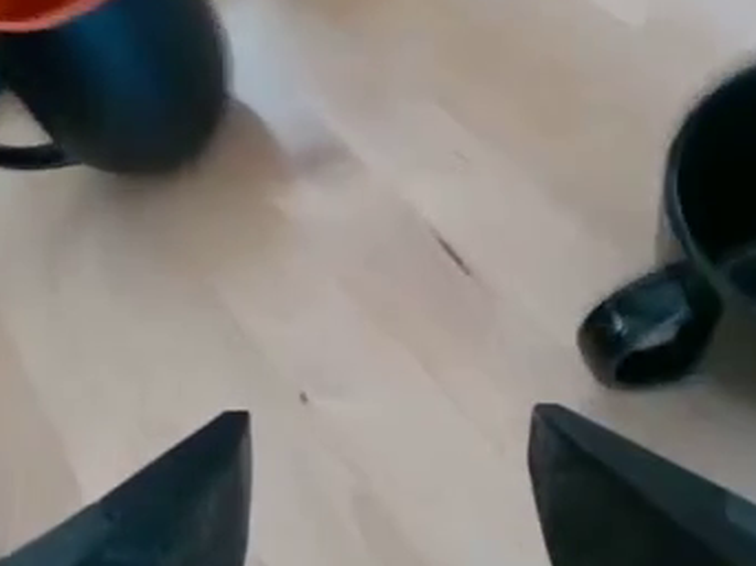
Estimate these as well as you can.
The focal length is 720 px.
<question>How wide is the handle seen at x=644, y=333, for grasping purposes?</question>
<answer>~1.7 inches.</answer>
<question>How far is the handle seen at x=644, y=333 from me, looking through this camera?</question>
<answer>~8.3 inches.</answer>
